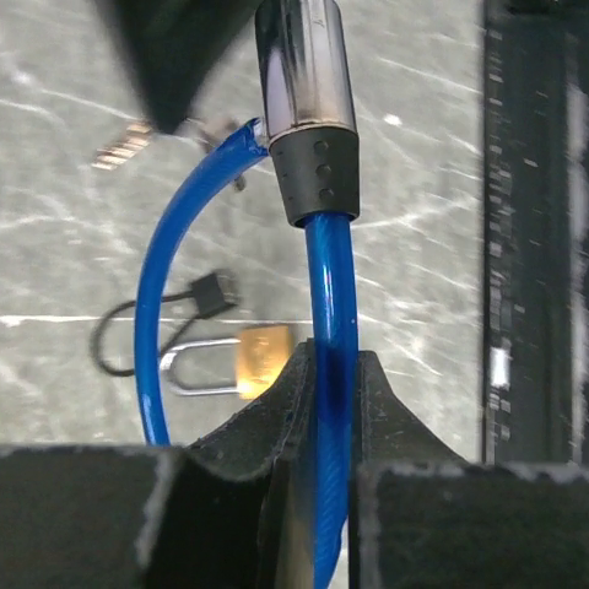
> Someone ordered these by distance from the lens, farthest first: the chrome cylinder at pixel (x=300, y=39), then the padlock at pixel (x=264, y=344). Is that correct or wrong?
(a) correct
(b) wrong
(b)
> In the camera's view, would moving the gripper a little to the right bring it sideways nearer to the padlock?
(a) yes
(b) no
(b)
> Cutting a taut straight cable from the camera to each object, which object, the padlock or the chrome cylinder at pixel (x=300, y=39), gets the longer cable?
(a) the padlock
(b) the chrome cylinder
(a)
